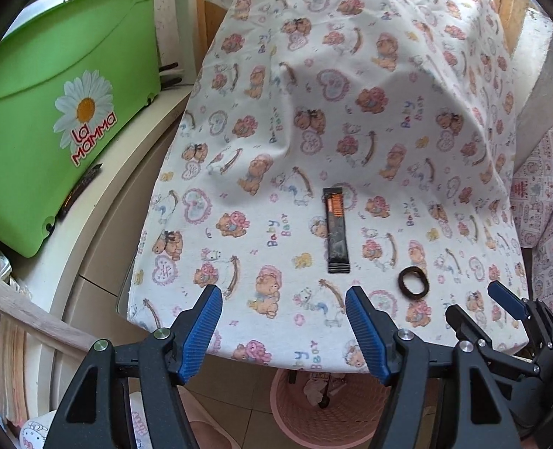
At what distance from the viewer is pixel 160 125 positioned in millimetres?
311

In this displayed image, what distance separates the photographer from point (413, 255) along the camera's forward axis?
21.9 cm

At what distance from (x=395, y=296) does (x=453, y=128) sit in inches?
7.95

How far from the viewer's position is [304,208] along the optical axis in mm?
246

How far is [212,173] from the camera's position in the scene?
22.6 cm

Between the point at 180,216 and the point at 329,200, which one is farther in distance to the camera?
the point at 329,200

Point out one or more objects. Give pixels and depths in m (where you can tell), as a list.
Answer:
- pink basket [320, 415]: 0.397 m
- green tub [44, 138]
- teddy-print cloth [269, 190]: 0.250 m
- dark hair tie [414, 283]

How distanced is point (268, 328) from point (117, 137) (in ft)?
1.198

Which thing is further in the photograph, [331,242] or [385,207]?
[385,207]

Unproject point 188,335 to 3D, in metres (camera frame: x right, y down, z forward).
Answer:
(-0.033, 0.041, 0.074)

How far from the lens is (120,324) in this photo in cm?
28.4

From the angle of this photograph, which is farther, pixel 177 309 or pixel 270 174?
pixel 270 174

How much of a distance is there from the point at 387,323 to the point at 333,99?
0.695 ft

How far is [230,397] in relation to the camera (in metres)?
0.453

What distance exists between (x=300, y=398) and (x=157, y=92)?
2.515 ft

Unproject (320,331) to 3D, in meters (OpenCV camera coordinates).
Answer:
(0.037, 0.092, 0.177)

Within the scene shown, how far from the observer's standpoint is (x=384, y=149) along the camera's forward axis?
0.730ft

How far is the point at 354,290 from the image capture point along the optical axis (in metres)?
0.103
